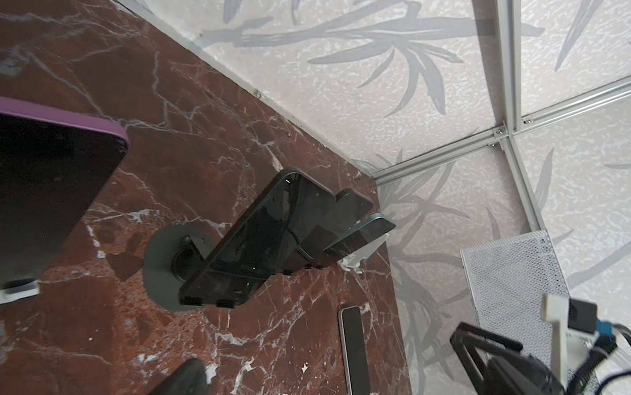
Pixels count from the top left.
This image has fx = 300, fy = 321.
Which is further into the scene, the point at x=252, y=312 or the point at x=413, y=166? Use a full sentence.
Out of the point at x=252, y=312 and the point at x=413, y=166, the one further from the camera is the point at x=413, y=166.
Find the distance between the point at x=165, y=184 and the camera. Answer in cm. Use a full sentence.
The distance between the lens and the point at x=165, y=184 is 33.4cm.
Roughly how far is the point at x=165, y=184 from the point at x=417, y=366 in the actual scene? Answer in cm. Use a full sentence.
From the point at x=165, y=184 to the point at x=417, y=366 it is 73.7cm.
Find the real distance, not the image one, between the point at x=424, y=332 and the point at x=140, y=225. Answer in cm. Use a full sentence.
Measured in 3D, the distance from the point at x=424, y=332 to the point at x=140, y=225 is 71.9cm.
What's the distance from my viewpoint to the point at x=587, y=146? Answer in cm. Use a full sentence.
The camera sees the point at x=587, y=146 at a depth of 63.4cm.
